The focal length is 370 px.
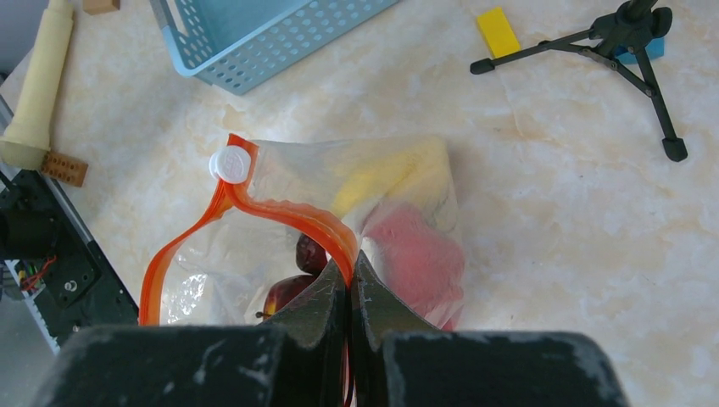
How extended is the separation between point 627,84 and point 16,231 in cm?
67.3

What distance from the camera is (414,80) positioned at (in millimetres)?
384

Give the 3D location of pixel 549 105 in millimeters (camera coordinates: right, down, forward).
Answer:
(182, -96, 350)

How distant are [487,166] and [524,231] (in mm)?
70

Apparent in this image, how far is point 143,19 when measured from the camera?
0.48m

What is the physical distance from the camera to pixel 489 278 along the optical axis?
0.35 meters

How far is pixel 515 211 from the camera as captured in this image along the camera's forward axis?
349mm

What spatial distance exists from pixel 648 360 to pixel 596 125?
212 mm

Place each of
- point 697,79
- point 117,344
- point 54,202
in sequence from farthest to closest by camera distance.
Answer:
1. point 54,202
2. point 697,79
3. point 117,344

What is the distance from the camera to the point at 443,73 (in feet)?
1.24

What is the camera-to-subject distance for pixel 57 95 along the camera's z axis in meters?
0.51

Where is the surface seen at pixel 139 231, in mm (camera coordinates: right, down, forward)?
(-275, 32, 453)

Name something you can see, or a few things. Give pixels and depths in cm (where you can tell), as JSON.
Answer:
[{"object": "red tomato", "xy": [415, 254]}, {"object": "orange-red zipper", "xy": [280, 212]}, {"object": "white slider", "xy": [231, 164], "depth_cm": 14.1}, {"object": "yellow banana", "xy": [381, 174]}]

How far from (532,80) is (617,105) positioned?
0.256ft

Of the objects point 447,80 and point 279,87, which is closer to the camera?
point 447,80

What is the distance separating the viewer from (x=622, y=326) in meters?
0.32

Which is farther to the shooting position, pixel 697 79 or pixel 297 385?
pixel 697 79

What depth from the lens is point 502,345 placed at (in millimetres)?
33
